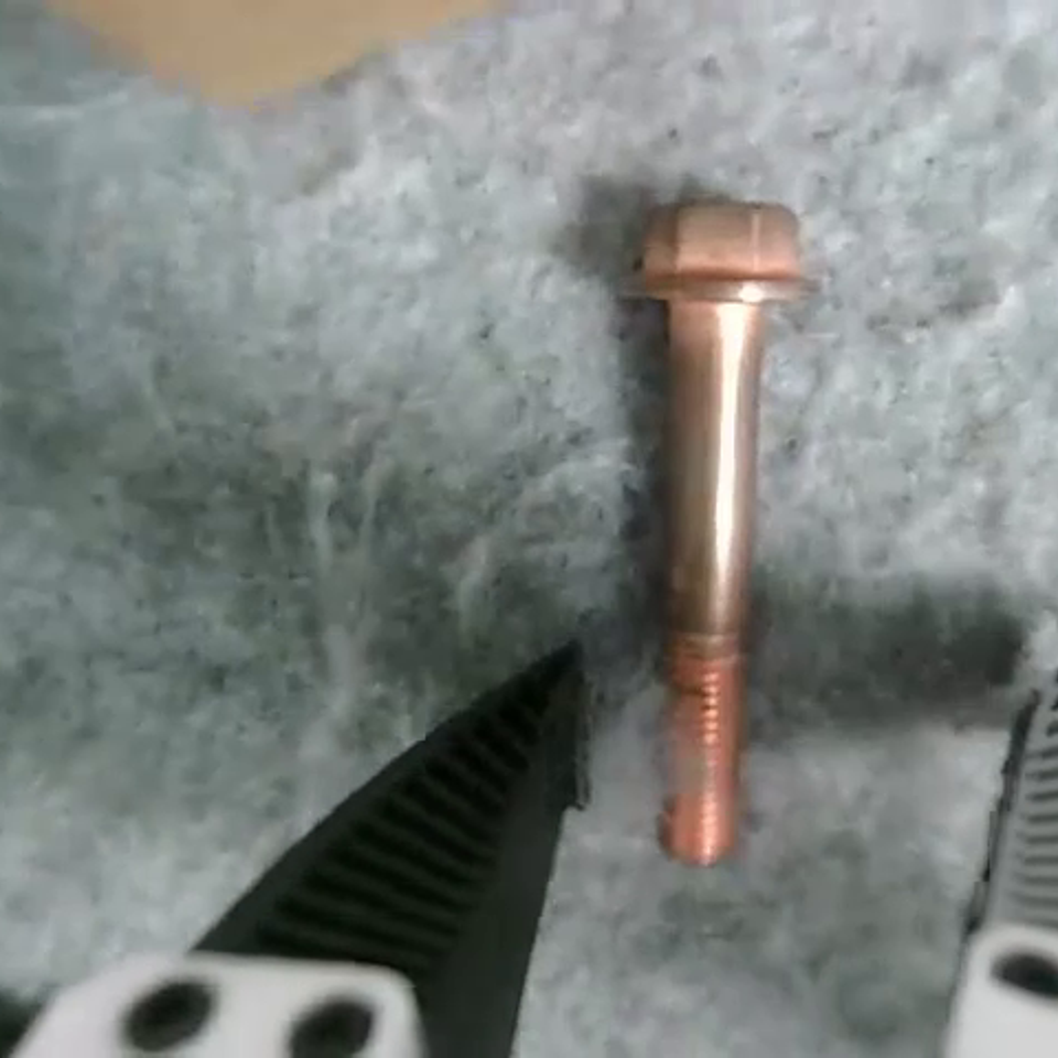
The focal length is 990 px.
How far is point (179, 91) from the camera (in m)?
0.103
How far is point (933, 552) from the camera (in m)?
0.112
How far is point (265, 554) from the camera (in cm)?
11.1
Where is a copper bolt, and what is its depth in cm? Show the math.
Pixel: (710, 552)
Endpoints: (720, 201), (720, 856)
Apparent size = 856 - 201 = 655 px
Actual size ≈ 7.0 cm
Depth = focal length * actual size / apparent size = 990 * 7.0 / 655 = 10.6 cm
